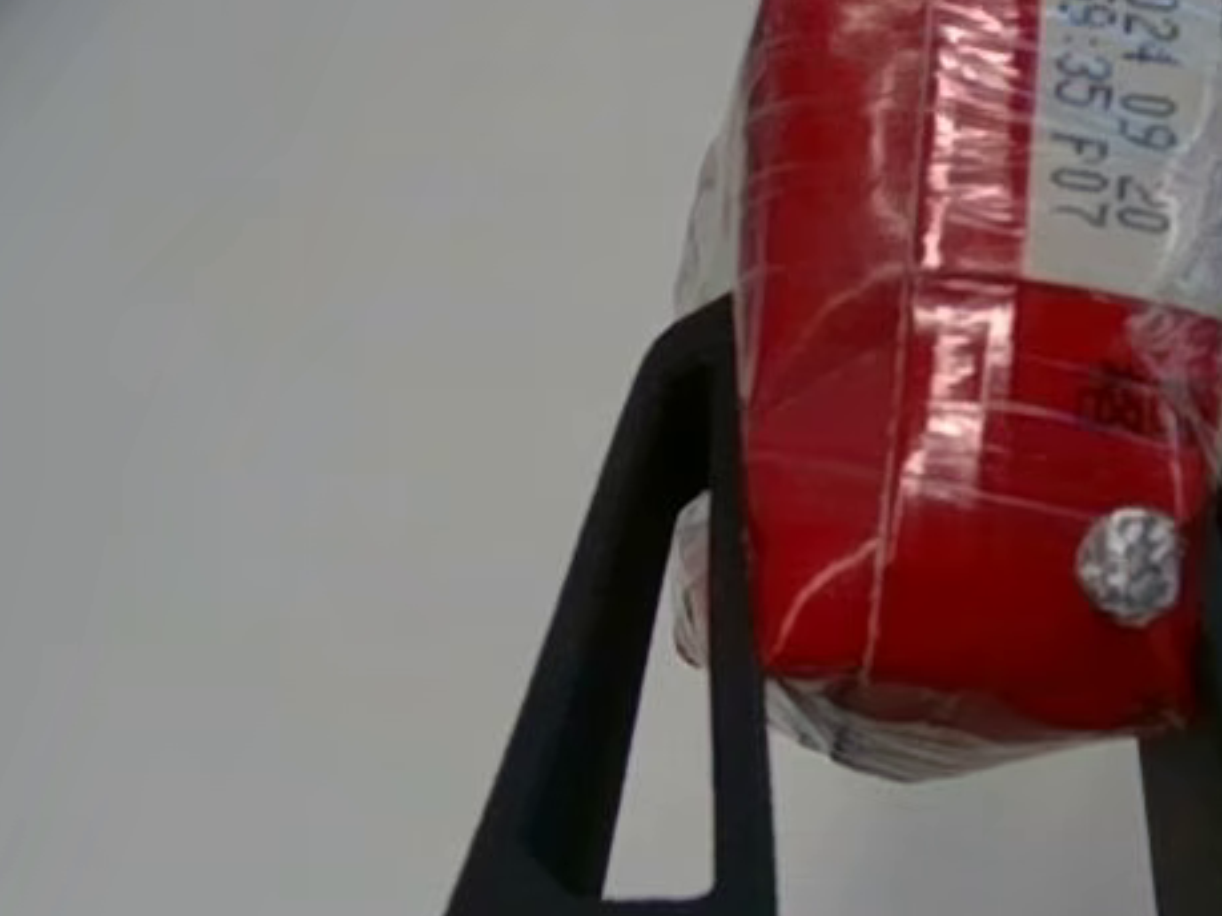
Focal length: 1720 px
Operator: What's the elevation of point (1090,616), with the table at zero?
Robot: 0.218 meters.
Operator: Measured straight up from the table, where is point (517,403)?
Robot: 0.000 meters.
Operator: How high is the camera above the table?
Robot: 0.305 meters.
